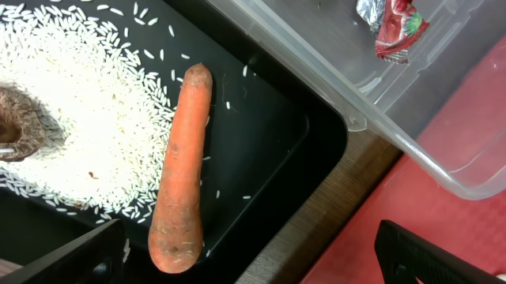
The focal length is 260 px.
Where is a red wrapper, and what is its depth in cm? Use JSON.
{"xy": [405, 24], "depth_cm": 15.7}
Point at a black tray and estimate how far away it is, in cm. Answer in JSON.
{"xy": [277, 138], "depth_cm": 19.7}
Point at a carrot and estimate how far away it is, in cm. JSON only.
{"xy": [175, 241], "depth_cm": 17.0}
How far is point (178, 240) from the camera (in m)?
0.17
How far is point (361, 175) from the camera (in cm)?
22.8
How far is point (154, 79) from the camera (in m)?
0.17
